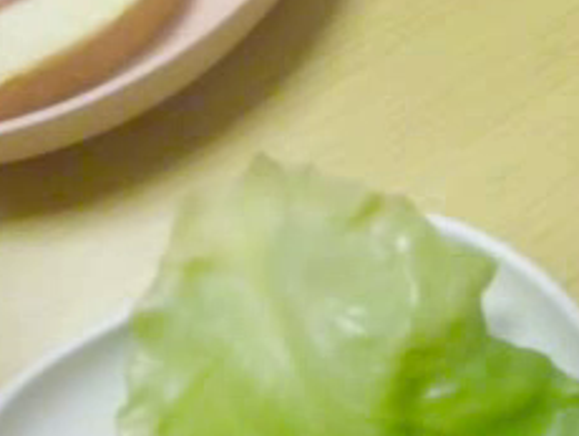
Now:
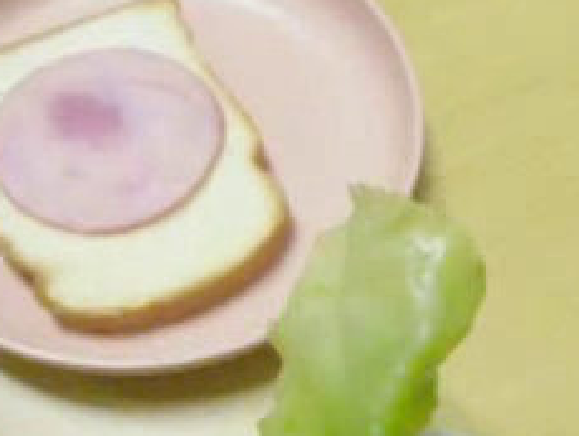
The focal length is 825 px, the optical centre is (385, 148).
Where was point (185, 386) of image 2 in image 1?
[60, 183]
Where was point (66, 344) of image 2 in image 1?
out of view
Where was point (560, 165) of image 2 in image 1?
out of view
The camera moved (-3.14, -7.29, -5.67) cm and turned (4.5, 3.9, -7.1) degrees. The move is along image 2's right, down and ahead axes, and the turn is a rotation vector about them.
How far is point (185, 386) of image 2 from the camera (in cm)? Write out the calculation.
Match in image 1: (60, 183)
Lens distortion: too large to triangulate
Depth ≈ 24.8 cm
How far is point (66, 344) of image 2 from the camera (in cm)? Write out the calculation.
Match in image 1: out of view, so can't triangulate
Depth ≈ 23.4 cm
